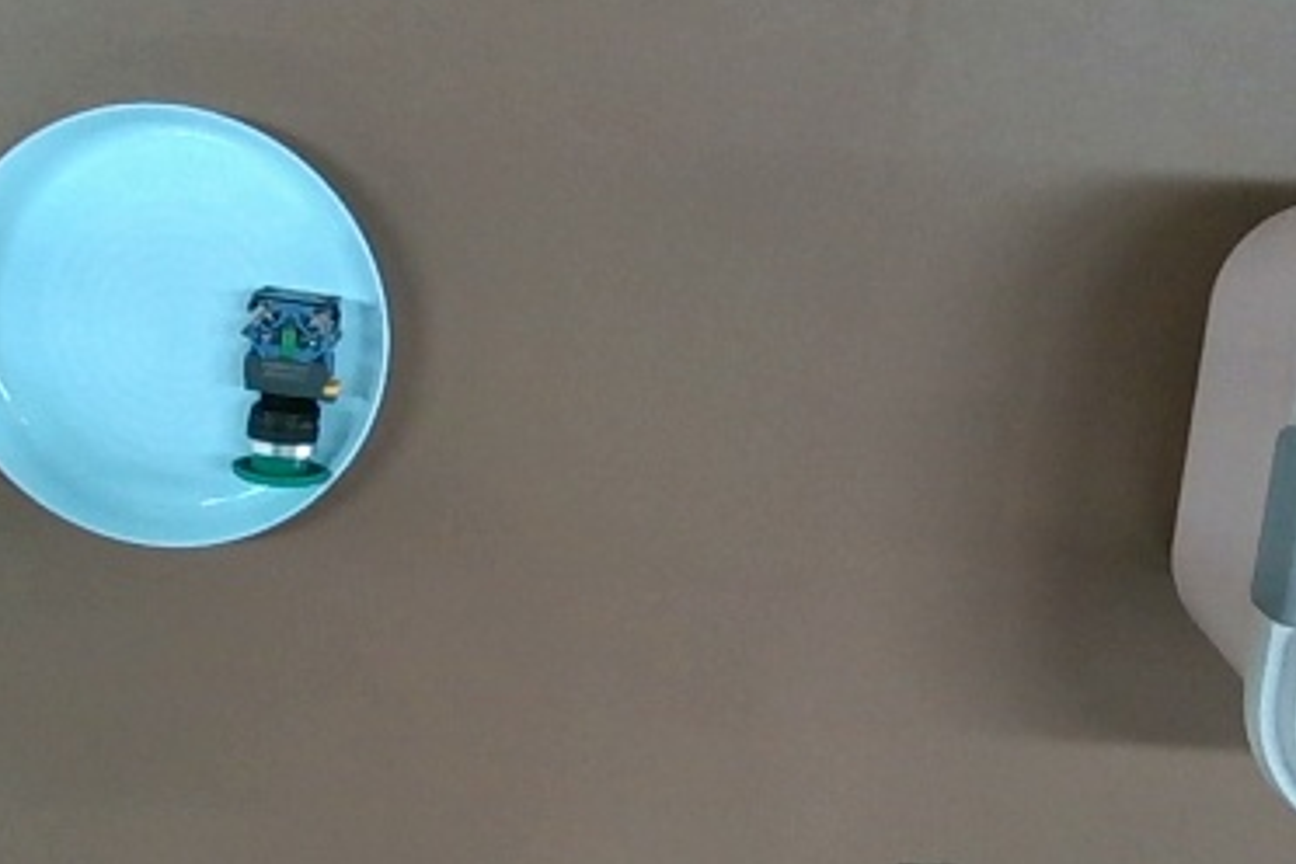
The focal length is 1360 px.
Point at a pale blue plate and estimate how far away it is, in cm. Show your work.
Position in the image: (109, 249)
Edge pixels: (163, 106), (163, 545)
Apparent size = 545 - 106 = 439 px
Real size: about 18.4 cm
Distance from the camera = focal length * real size / apparent size = 1360 * 18.4 / 439 = 57.0 cm
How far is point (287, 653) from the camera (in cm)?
60.4
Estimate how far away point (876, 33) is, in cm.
54.5
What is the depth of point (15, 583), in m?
0.596
